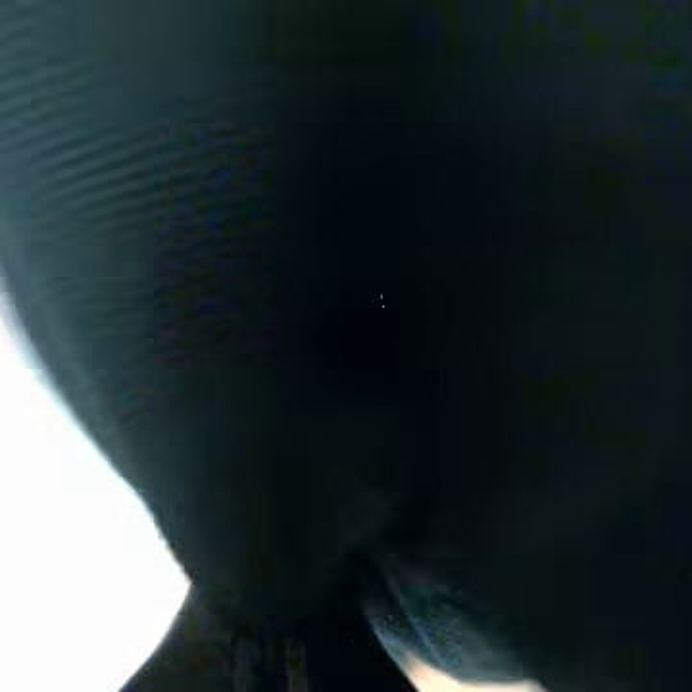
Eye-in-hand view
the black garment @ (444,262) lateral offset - Right: 22 millimetres.
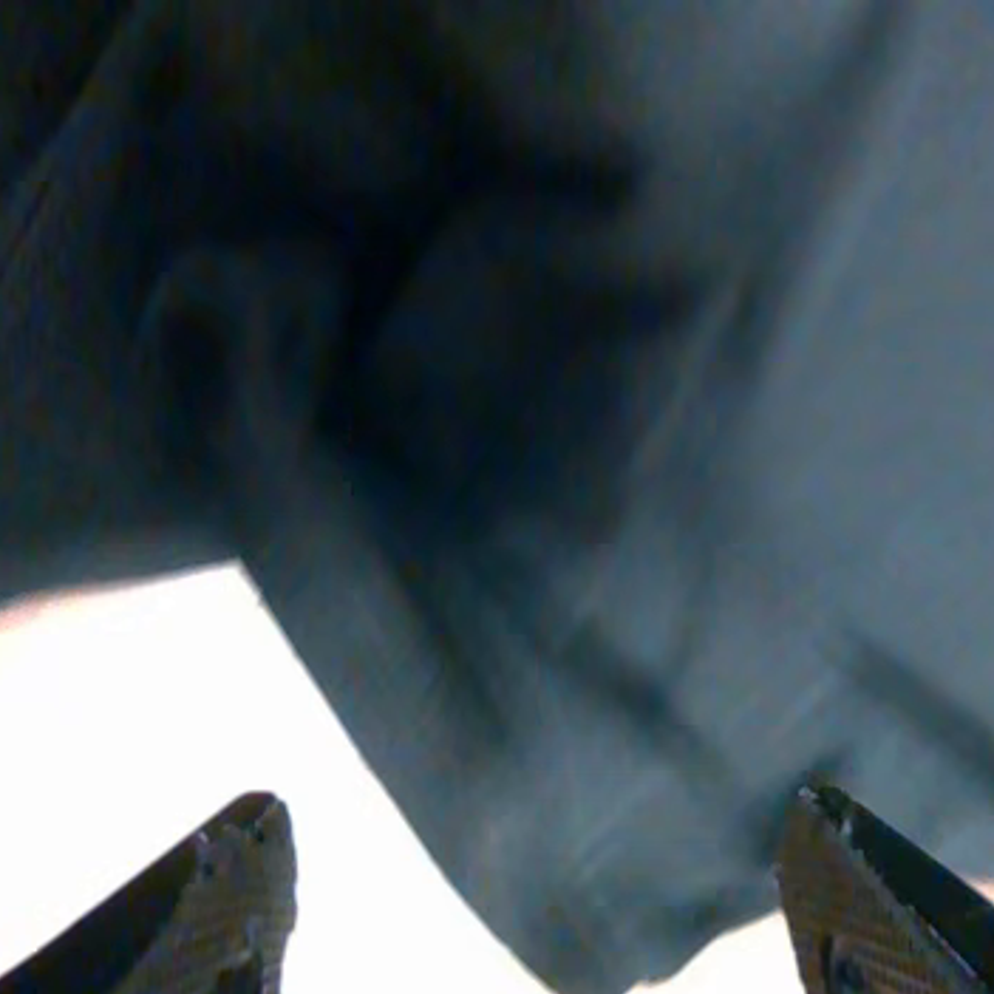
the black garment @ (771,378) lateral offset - Right: 41 millimetres.
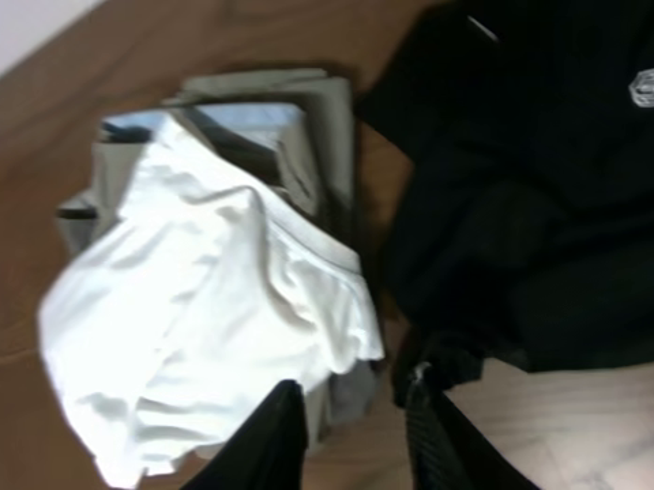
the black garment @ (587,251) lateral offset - Right: 159 millimetres.
